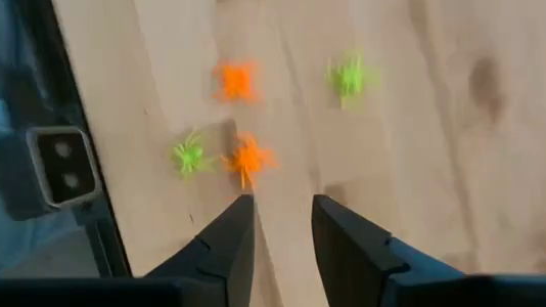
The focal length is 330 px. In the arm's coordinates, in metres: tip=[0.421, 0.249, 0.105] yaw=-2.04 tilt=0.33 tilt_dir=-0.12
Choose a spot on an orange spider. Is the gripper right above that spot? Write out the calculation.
Orange spider: at (248, 159)
Spot straight below the gripper: (291, 172)
Error right in the image ≈ -0.028 m
Error up in the image ≈ 0.008 m
Image right, in the arm's axes = (cos(yaw), sin(yaw)) = (cos(-2.04), sin(-2.04)) = (-0.452, -0.892)
Image up, in the arm's axes = (-sin(yaw), cos(yaw)) = (0.892, -0.452)
Move = error right × image right + error up × image up = -0.028 × (-0.452, -0.892) + 0.008 × (0.892, -0.452) = (0.020, 0.021) m
Goal = tip + move = (0.421, 0.249) + (0.020, 0.021) = (0.441, 0.270) m
Length of the move = √(0.020² + 0.021²) = 0.029 m
Lined up (within 0.02 m)? 0.029 ≥ 0.02, so no
